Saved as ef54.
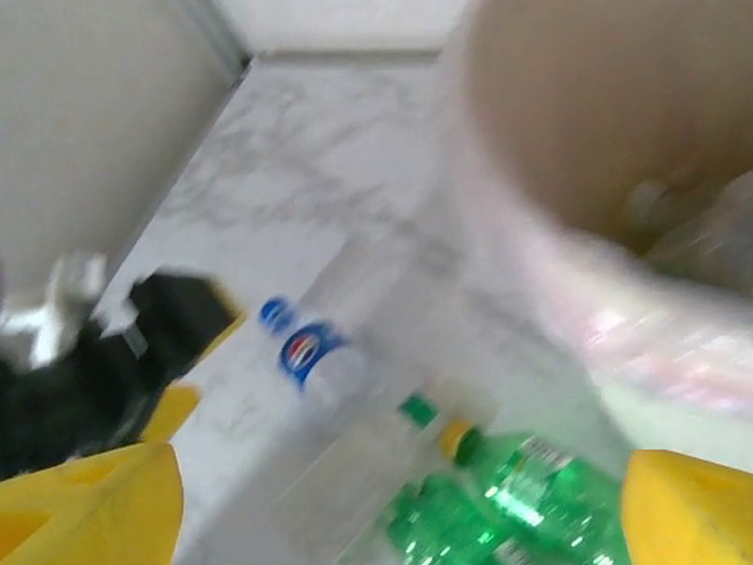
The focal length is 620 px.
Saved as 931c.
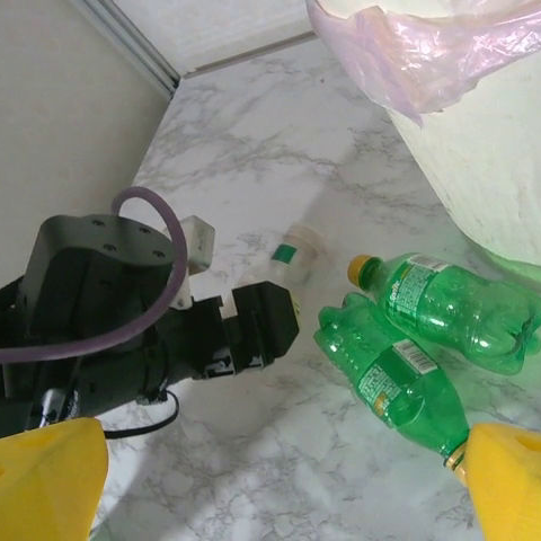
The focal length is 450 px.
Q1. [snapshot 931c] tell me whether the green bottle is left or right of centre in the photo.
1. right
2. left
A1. 1

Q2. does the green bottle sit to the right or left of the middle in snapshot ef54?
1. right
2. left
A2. 1

